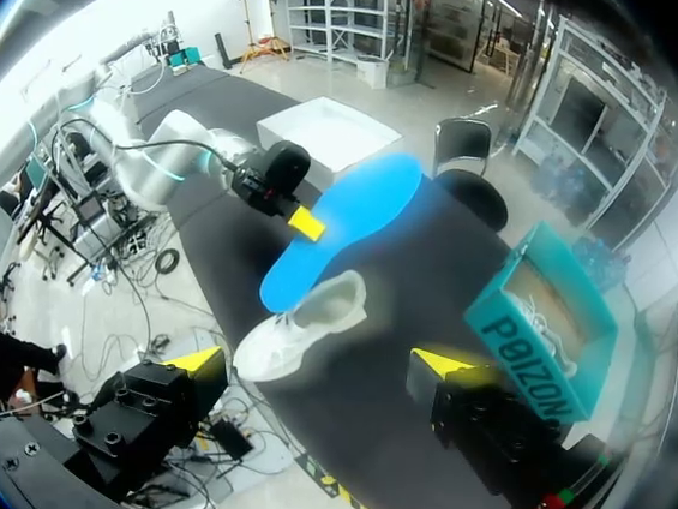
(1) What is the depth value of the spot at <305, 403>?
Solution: Roughly 42.0 centimeters from the viewpoint.
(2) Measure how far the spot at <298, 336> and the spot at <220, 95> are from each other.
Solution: Best guess: 137.7 centimeters.
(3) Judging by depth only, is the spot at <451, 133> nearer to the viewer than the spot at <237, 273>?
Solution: no
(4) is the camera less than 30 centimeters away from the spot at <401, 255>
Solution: no
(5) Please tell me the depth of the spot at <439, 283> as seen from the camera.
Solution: Roughly 55.5 centimeters.
